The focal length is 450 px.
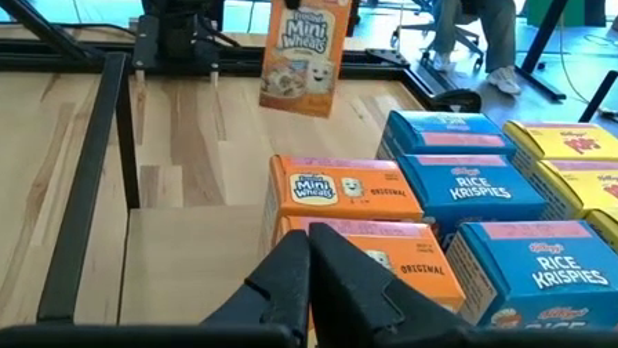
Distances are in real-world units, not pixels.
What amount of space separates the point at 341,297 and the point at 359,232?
0.130m

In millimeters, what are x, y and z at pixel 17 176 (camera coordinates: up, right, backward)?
(-2, -297, -430)

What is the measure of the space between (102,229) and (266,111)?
29.0cm

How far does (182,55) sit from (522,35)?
11.916 ft

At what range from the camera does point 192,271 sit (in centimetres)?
32.3

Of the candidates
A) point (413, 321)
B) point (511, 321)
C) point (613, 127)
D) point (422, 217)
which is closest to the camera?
point (413, 321)

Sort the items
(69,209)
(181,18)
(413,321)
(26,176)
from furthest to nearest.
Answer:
(181,18)
(26,176)
(69,209)
(413,321)

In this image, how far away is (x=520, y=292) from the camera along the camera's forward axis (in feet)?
0.639

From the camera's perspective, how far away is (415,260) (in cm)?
19.6

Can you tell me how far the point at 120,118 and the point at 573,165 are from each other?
11.82 inches

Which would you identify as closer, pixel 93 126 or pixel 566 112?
pixel 93 126

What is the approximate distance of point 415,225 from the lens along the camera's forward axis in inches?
8.37

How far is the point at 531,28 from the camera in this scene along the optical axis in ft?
12.171

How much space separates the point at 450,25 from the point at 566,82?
94.5 cm

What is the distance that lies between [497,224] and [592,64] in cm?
426.0

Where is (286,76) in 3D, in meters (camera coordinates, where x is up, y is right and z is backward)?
(0.099, -0.024, -0.454)

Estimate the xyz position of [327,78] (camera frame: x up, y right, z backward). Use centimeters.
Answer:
(9.7, 1.8, -45.7)

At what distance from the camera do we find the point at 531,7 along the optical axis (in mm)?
3679

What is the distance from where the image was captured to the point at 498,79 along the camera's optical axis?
318.0 cm

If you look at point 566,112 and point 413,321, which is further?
point 566,112

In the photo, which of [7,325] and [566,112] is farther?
[566,112]

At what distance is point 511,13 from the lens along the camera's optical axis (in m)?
3.082

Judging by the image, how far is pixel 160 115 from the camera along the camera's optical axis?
1.845 ft
